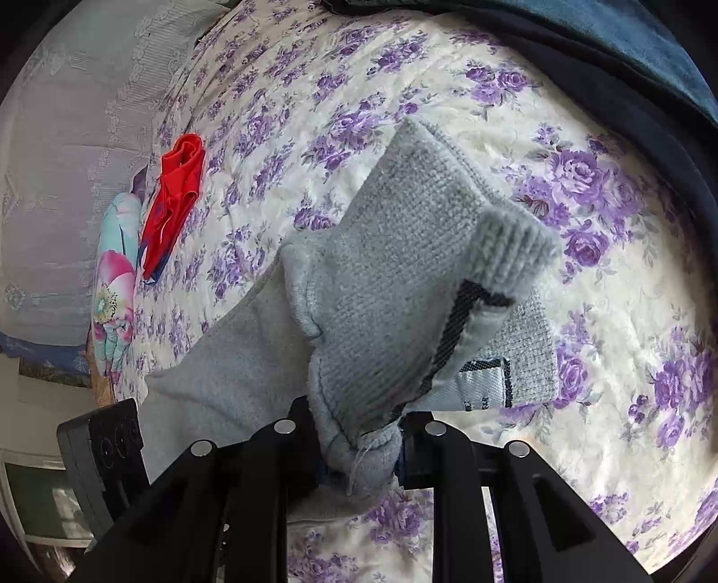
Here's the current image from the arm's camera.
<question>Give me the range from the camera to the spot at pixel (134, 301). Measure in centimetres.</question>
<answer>I'd estimate 47.6 centimetres.</answer>
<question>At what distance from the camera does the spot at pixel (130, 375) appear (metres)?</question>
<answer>It's about 0.486 metres away.</answer>
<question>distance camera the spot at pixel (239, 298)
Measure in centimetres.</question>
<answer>Somewhere near 21.7 centimetres.</answer>
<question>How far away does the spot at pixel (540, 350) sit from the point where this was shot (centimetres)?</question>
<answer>Estimated at 8.3 centimetres.</answer>
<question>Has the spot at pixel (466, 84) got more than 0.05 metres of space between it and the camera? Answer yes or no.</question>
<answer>Yes</answer>
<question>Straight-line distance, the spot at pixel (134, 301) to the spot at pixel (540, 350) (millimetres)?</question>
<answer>About 701 millimetres.</answer>
